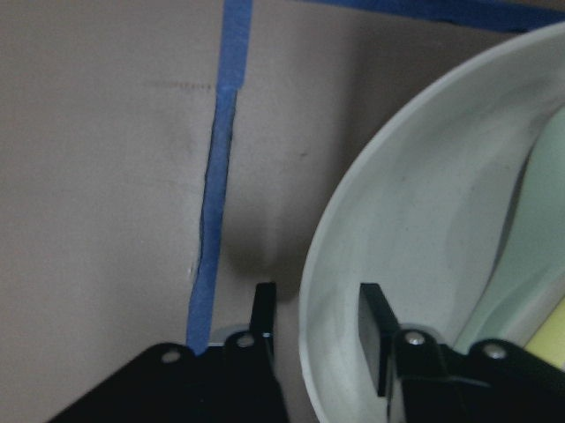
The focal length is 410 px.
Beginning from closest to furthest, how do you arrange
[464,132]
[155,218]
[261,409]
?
1. [261,409]
2. [464,132]
3. [155,218]

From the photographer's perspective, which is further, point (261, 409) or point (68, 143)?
point (68, 143)

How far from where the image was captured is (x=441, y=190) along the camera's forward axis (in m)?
0.159

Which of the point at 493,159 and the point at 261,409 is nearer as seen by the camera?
the point at 261,409

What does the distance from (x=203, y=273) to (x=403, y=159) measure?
93 millimetres

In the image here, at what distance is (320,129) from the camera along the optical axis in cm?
15.9

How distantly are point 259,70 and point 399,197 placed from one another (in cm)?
7.2

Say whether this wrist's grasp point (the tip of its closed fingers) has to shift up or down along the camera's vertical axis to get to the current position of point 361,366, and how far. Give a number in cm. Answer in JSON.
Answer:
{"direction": "down", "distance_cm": 2.7}

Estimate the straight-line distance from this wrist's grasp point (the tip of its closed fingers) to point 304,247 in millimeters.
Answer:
27

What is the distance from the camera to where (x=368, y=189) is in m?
0.153

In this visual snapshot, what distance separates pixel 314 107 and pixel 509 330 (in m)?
0.126

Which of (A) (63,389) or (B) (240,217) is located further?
(A) (63,389)

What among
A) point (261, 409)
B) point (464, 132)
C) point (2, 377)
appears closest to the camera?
point (261, 409)

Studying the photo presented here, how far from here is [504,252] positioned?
0.546ft

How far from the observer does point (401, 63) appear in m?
0.152

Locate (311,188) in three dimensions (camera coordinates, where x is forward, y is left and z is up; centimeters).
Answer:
(16.4, -0.9, 0.9)

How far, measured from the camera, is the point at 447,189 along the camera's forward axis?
0.522 ft

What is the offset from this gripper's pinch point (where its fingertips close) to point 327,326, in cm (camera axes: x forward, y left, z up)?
(0.2, -0.3, -0.7)

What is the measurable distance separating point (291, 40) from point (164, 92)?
2.02 inches

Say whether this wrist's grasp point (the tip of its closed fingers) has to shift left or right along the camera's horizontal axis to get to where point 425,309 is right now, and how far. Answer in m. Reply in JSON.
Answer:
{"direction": "right", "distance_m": 0.046}

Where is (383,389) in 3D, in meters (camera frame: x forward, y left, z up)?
(0.121, -0.028, -0.053)

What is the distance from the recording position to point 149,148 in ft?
0.530

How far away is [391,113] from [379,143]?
30mm

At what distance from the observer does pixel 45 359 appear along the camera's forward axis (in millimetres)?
186

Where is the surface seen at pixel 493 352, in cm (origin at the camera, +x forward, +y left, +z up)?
(10.6, -5.2, -3.7)

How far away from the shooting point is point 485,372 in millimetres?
103

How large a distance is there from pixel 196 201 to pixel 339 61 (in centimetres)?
7.7
